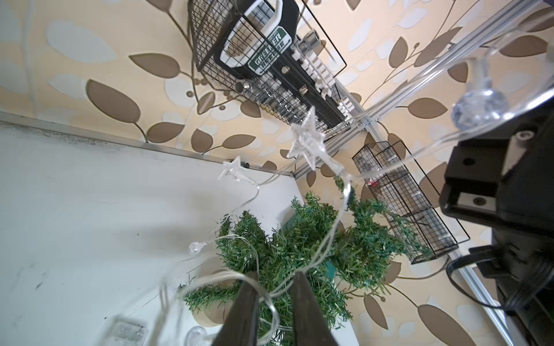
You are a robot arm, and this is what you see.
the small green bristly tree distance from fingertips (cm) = 17.7
